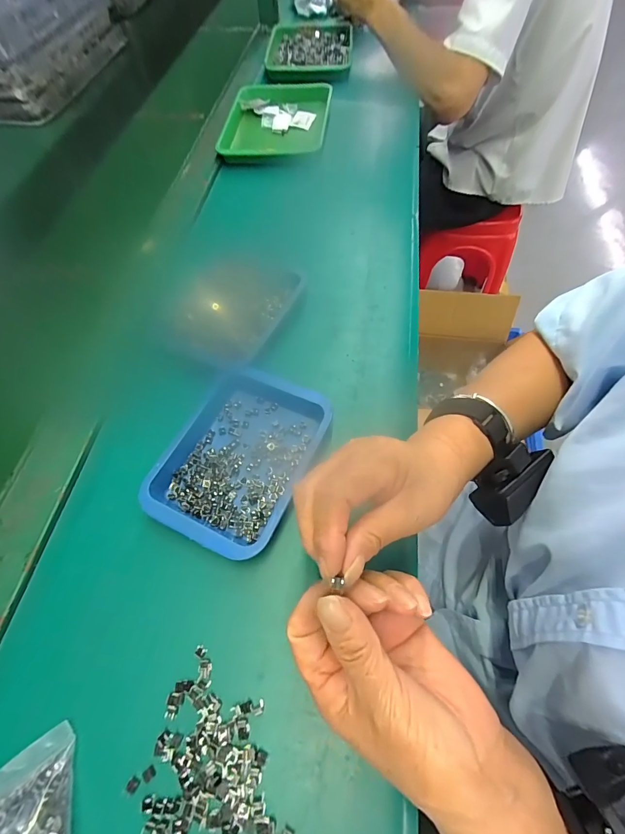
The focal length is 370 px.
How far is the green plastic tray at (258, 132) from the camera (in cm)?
61.1
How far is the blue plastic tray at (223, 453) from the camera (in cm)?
32.8
